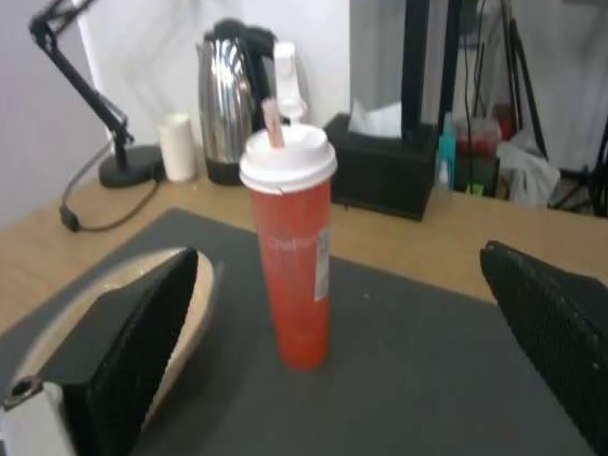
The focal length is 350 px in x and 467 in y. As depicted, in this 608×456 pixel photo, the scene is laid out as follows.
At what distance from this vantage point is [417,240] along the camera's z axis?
0.559 m

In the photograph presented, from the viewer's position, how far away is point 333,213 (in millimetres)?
631

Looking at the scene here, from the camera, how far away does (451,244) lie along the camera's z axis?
543mm

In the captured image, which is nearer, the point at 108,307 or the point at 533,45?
the point at 108,307

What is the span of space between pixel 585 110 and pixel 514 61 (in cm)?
58.1

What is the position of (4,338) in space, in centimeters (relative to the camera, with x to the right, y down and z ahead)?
(-38.7, 10.7, 45.7)

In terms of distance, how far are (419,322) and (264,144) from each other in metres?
0.258

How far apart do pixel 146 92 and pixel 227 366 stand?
31.16 inches

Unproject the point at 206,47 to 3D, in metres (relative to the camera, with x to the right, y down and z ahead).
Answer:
(-0.184, -0.257, 0.662)

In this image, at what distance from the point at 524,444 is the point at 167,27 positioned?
3.038 ft

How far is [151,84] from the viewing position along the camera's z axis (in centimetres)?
96.3

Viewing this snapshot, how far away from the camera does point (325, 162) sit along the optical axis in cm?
30.3

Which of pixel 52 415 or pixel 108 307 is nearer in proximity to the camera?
pixel 52 415

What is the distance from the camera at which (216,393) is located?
1.237 ft

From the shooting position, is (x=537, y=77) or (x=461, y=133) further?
(x=537, y=77)

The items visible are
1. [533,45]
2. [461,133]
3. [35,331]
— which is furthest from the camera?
[533,45]

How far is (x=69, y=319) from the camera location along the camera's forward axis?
37.0 centimetres

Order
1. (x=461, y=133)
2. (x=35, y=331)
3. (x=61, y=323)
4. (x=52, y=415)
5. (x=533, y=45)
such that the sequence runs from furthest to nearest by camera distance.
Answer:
(x=533, y=45) → (x=461, y=133) → (x=35, y=331) → (x=61, y=323) → (x=52, y=415)

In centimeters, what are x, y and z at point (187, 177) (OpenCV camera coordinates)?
(-25.0, -8.0, 75.4)

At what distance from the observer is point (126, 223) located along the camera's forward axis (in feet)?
2.138

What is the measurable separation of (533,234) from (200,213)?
574mm

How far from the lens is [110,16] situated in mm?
935

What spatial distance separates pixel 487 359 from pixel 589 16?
2587 millimetres
